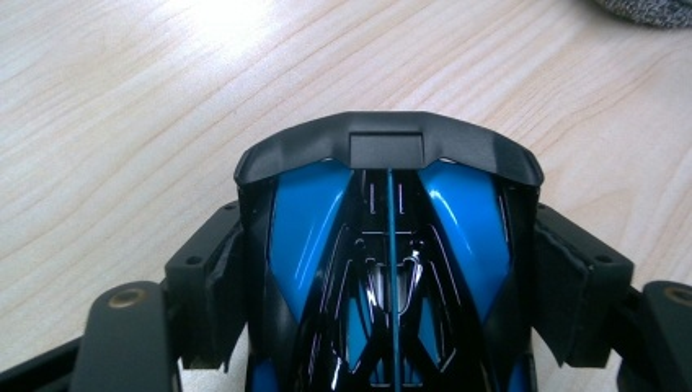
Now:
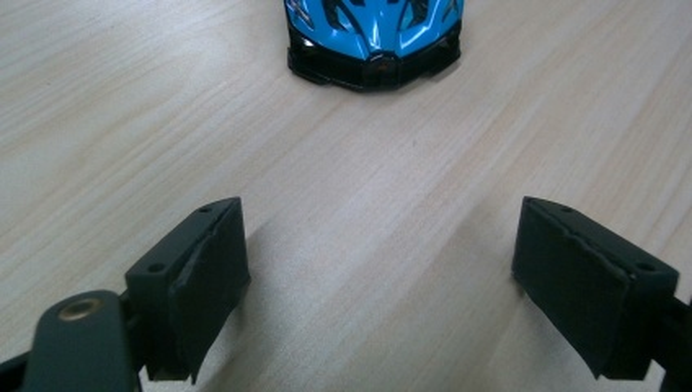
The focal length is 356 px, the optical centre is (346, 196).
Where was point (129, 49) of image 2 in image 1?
out of view
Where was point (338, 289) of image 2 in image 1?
out of view
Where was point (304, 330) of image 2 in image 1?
out of view
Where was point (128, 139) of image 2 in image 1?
out of view
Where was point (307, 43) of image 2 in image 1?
out of view
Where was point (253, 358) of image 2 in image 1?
out of view
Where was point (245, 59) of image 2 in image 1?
out of view
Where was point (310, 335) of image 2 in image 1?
out of view
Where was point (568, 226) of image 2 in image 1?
on the gripper
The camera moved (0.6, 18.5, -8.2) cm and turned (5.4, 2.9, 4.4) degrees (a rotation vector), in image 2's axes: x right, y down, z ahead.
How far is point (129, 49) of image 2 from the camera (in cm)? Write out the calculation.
Same point in image 1: out of view, so can't triangulate
Depth ≈ 14.5 cm
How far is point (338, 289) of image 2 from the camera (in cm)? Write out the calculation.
Same point in image 1: out of view, so can't triangulate
Depth ≈ 10.4 cm
